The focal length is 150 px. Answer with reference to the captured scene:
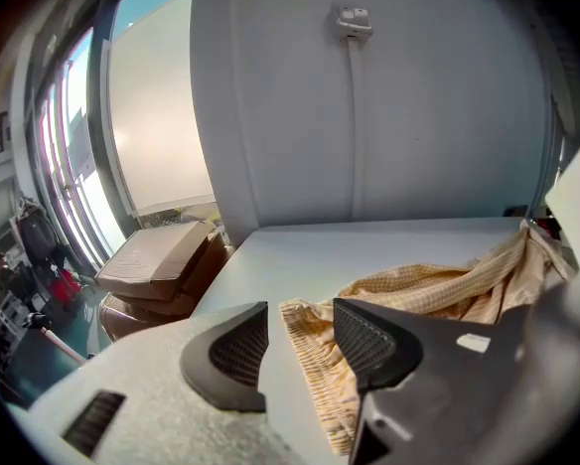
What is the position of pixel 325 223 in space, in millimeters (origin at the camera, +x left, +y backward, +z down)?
(-97, -404, -26)

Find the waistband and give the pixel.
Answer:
[317,376]

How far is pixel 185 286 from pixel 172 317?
0.062 meters

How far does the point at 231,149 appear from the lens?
0.306 m

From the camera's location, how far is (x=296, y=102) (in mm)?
264

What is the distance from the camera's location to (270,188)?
360 mm

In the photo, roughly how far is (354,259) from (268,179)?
26.1 cm

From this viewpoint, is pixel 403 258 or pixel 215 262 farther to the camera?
pixel 215 262

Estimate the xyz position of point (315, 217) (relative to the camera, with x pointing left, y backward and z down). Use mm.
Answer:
(-68, -396, -41)

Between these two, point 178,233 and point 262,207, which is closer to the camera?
point 178,233

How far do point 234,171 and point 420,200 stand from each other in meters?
0.526

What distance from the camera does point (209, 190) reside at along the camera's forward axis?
0.665 m

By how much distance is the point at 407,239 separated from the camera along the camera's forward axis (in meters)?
0.271

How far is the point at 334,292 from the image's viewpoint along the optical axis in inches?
7.88

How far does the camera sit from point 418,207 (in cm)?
36.8

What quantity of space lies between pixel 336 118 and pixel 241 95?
216mm

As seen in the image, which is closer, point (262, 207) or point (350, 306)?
point (350, 306)

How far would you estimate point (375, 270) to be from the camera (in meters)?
0.220
